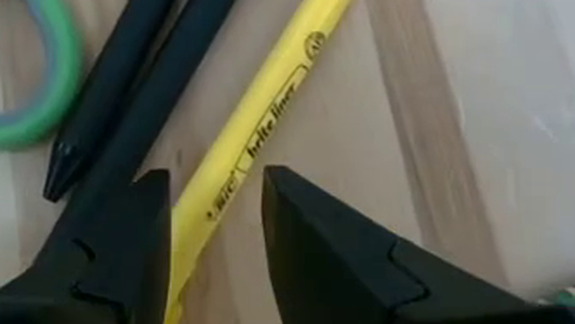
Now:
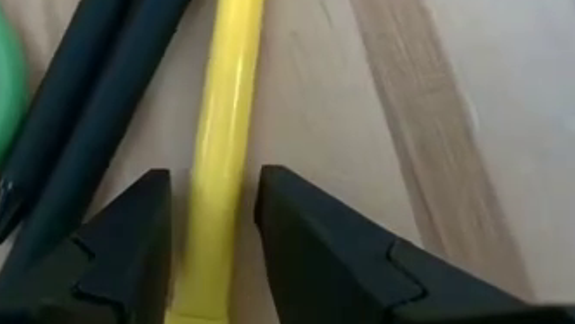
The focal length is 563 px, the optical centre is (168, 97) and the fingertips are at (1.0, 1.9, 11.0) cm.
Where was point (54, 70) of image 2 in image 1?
[109, 52]
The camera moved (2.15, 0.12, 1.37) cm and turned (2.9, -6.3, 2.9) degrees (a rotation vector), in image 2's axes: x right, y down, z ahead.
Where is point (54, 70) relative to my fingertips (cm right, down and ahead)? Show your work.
Match in image 1: (109, 52)
Lens distortion: small
Corrected for the turn = (109, 52) rotated by (-2.9, 6.3, -2.9) degrees = (170, 82)
Shift in x = 170 − 54 = 116 px
Pixels from centre = 170 − 168 = 2 px
Depth = (focal length × move right − pixels from centre × move ahead) ÷ shift = (563 × 2.15 − 2 × 1.37) ÷ 116 = (1210.45 − 2.74) ÷ 116 = 1207.71 ÷ 116 = 10.4 cm
Right of the camera = (x − centre x) × depth ÷ focal length = (54 − 168) × 10.4 ÷ 563 = -2.1 cm
Down from the camera = (y − centre y) × depth ÷ focal length = (70 − 97) × 10.4 ÷ 563 = -0.5 cm
Offset = (right, down, depth) − fingertips = (-2.1, -0.5, 10.4) − (1.0, 1.9, 11.0) = (-3.1, -2.4, -0.6) cm
Between the fingers? no
